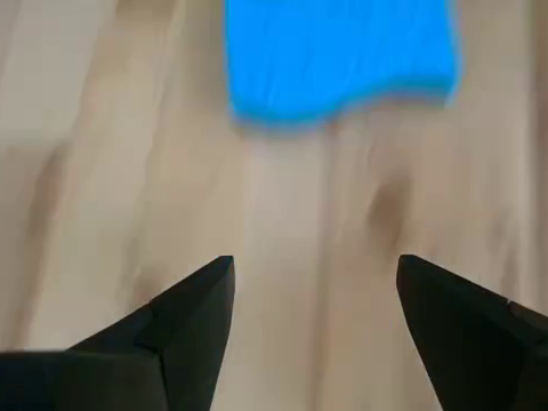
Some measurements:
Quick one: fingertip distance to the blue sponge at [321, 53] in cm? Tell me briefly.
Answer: 10.6 cm from the fingertips.
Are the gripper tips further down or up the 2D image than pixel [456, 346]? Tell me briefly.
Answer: The gripper tips are further up in the 2D image.
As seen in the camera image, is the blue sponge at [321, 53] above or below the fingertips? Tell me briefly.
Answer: The blue sponge at [321, 53] appears above the fingertips in the camera image.
